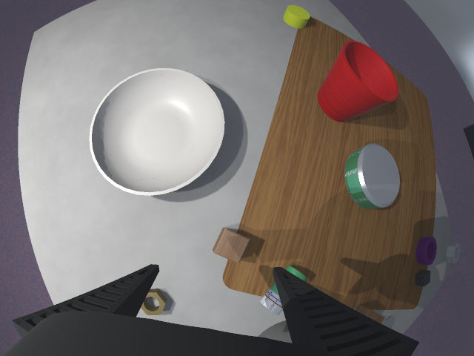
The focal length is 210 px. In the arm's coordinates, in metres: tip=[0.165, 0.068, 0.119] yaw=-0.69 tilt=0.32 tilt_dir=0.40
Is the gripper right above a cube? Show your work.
Cube: pixel (230, 245)
Where the gripper would land: (207, 248)
Error right in the image ≈ 0.021 m
Error up in the image ≈ 0.007 m
Image right, in the arm's axes = (cos(yaw), sin(yaw)) = (cos(-0.69), sin(-0.69)) = (0.771, -0.637)
Image up, in the arm's axes = (-sin(yaw), cos(yaw)) = (0.637, 0.771)
Move = error right * image right + error up * image up = 0.021 * (0.771, -0.637) + 0.007 * (0.637, 0.771) = (0.021, -0.008) m
Target = tip + move = (0.165, 0.068) + (0.021, -0.008) = (0.186, 0.060) m
Length of the move = sqrt(0.021^2 + (-0.008)^2) = 0.022 m
Lined up (within 0.02 m)? 0.022 >= 0.02, so no
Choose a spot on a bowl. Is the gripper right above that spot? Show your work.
Bowl: pixel (156, 131)
Where the gripper would land: (207, 248)
Error right in the image ≈ -0.061 m
Error up in the image ≈ 0.124 m
Image right, in the arm's axes = (cos(yaw), sin(yaw)) = (cos(-0.69), sin(-0.69)) = (0.771, -0.637)
Image up, in the arm's axes = (-sin(yaw), cos(yaw)) = (0.637, 0.771)
Move = error right * image right + error up * image up = -0.061 * (0.771, -0.637) + 0.124 * (0.637, 0.771) = (0.032, 0.134) m
Target = tip + move = (0.165, 0.068) + (0.032, 0.134) = (0.197, 0.202) m
Length of the move = sqrt(0.032^2 + 0.134^2) = 0.138 m
Lined up (within 0.02 m)? 0.138 >= 0.02, so no
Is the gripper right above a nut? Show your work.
Nut: pixel (154, 308)
Where the gripper would land: (207, 248)
Error right in the image ≈ -0.058 m
Error up in the image ≈ -0.067 m
Image right, in the arm's axes = (cos(yaw), sin(yaw)) = (cos(-0.69), sin(-0.69)) = (0.771, -0.637)
Image up, in the arm's axes = (-sin(yaw), cos(yaw)) = (0.637, 0.771)
Move = error right * image right + error up * image up = -0.058 * (0.771, -0.637) + (-0.067) * (0.637, 0.771) = (-0.087, -0.015) m
Target = tip + move = (0.165, 0.068) + (-0.087, -0.015) = (0.078, 0.053) m
Length of the move = sqrt((-0.087)^2 + (-0.015)^2) = 0.088 m
Lined up (within 0.02 m)? 0.088 >= 0.02, so no
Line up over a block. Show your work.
Block: pixel (422, 277)
Where the gripper would land: (207, 248)
Error right in the image ≈ 0.342 m
Error up in the image ≈ -0.088 m
Image right, in the arm's axes = (cos(yaw), sin(yaw)) = (cos(-0.69), sin(-0.69)) = (0.771, -0.637)
Image up, in the arm's axes = (-sin(yaw), cos(yaw)) = (0.637, 0.771)
Move = error right * image right + error up * image up = 0.342 * (0.771, -0.637) + (-0.088) * (0.637, 0.771) = (0.208, -0.286) m
Target = tip + move = (0.165, 0.068) + (0.208, -0.286) = (0.373, -0.218) m
Length of the move = sqrt(0.208^2 + (-0.286)^2) = 0.354 m
Lined up before the move (within 0.02 m)? 0.354 >= 0.02, so no
